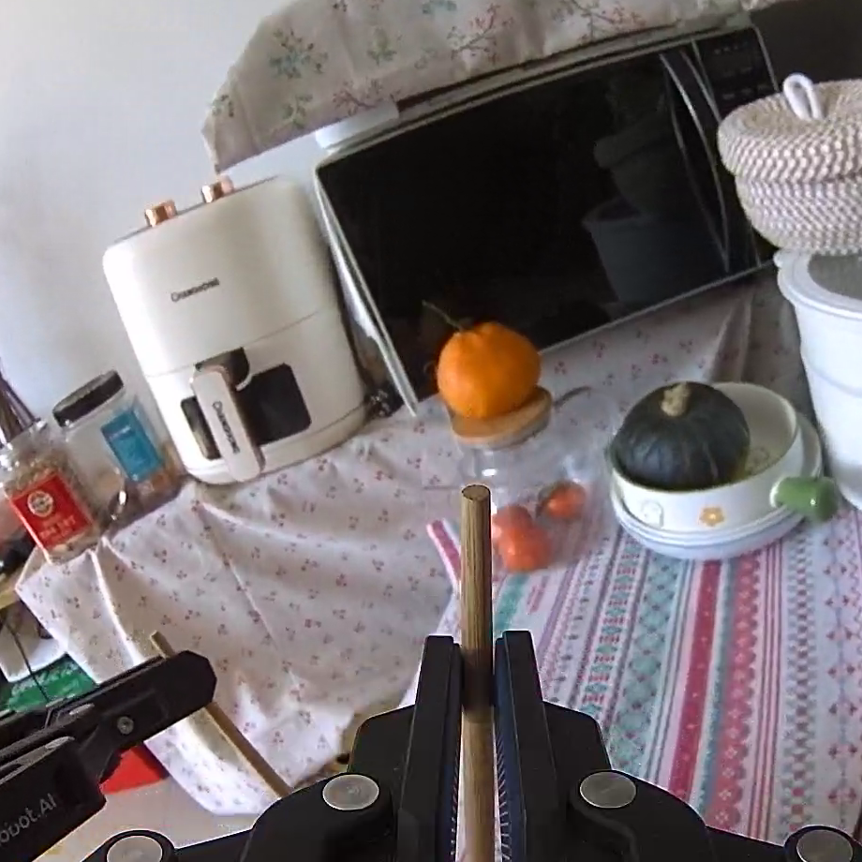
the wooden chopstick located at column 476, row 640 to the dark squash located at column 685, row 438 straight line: 390 mm.
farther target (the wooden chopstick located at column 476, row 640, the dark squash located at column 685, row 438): The dark squash.
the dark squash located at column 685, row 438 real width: 102 mm.
